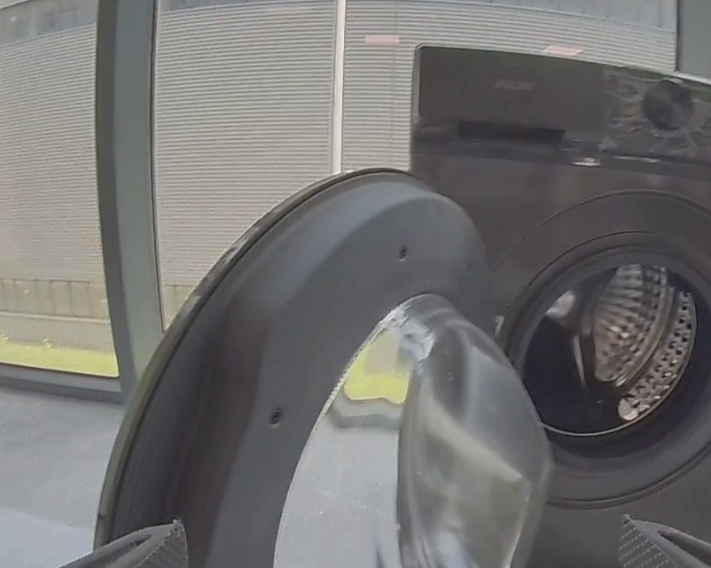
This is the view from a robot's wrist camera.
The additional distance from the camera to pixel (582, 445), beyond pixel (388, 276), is 338 millimetres.
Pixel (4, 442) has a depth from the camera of 1097 millimetres.
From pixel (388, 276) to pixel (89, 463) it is 1154 millimetres.
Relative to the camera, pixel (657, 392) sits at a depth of 599 millimetres.
